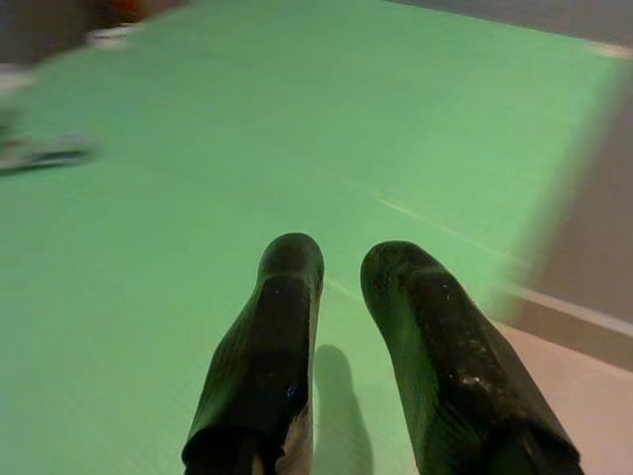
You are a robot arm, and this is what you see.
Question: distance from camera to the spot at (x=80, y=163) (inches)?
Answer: 10.0in

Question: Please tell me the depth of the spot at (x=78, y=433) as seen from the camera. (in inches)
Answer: 5.7in

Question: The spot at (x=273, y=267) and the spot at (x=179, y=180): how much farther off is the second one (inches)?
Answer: 6.3in

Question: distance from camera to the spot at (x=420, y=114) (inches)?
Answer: 11.4in

